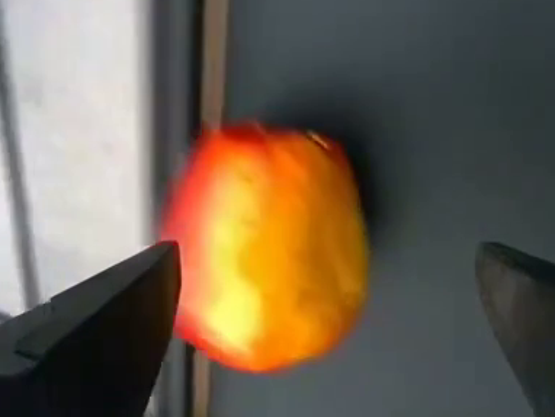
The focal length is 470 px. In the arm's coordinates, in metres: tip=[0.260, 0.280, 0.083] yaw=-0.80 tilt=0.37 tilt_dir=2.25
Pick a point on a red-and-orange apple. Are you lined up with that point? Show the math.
Red-and-orange apple: at (266, 247)
Spot straight below the gripper: (397, 173)
Error right in the picture ≈ -0.026 m
Error up in the picture ≈ -0.007 m
Picture right, in the arm's axes = (cos(yaw), sin(yaw)) = (cos(-0.80), sin(-0.80)) = (0.697, -0.717)
Picture up, in the arm's axes = (-sin(yaw), cos(yaw)) = (0.717, 0.697)
Move = error right × picture right + error up × picture up = -0.026 × (0.697, -0.717) + (-0.007) × (0.717, 0.697) = (-0.023, 0.014) m
New position = tip + move = (0.260, 0.280) + (-0.023, 0.014) = (0.237, 0.294) m
Distance to move = √((-0.023)² + 0.014²) = 0.027 m
Lined up (within 0.02 m)? 0.027 ≥ 0.02, so no
